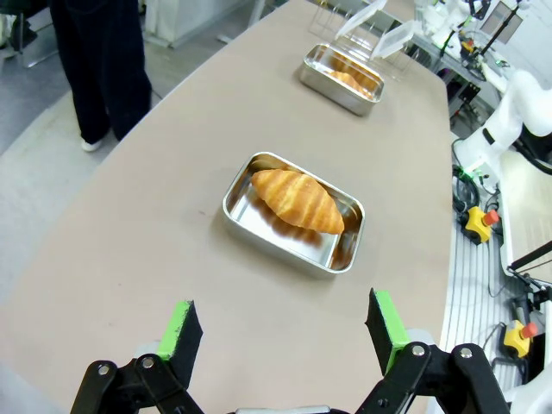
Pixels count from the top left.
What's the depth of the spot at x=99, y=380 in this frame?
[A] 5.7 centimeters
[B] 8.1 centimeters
[B]
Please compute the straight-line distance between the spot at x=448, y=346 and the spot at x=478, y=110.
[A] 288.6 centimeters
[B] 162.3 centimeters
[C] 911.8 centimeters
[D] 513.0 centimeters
[A]
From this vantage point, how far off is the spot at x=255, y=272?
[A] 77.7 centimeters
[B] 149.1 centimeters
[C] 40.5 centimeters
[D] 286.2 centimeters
[C]
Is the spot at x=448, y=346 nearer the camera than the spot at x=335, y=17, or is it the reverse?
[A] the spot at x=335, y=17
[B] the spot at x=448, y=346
[B]
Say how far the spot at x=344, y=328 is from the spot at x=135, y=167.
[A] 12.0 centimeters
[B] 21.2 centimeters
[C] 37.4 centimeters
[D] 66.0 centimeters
[C]
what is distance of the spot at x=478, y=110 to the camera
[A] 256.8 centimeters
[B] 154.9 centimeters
[A]
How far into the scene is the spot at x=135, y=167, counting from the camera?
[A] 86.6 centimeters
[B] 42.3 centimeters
[B]
